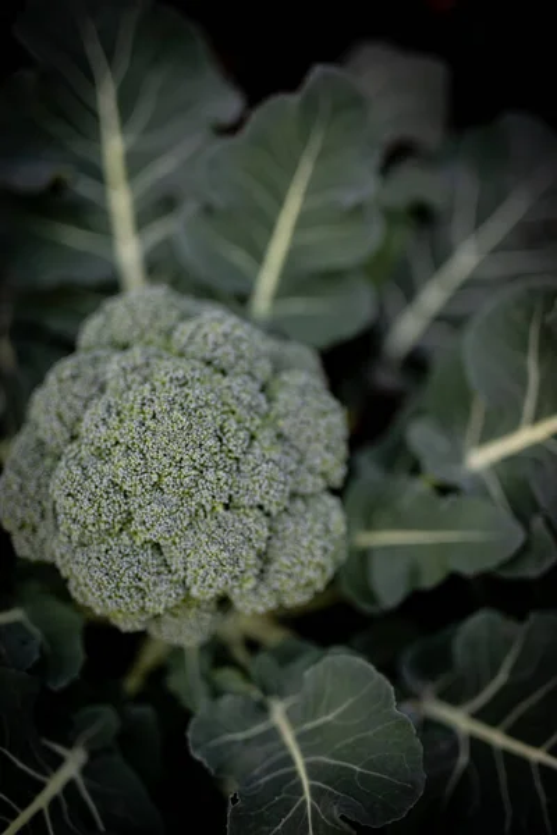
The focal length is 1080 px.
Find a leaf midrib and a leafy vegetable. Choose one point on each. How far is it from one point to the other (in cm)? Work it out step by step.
Leaf midrib: pixel (284, 228), depth: about 56.0 cm
Leafy vegetable: pixel (293, 212), depth: about 55.5 cm
Offset in the image plane: about 0.9 cm
Depth offset = 56.0 - 55.5 = 0.5 cm
Straight-line distance = sqrt(offset in the image plane^2 + depth offset^2) = sqrt(0.9^2 + 0.5^2) = 1.0 cm
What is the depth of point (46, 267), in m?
0.568
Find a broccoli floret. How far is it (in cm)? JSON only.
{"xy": [185, 624], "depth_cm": 47.9}
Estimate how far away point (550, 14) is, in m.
0.676
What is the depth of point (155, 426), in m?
0.453
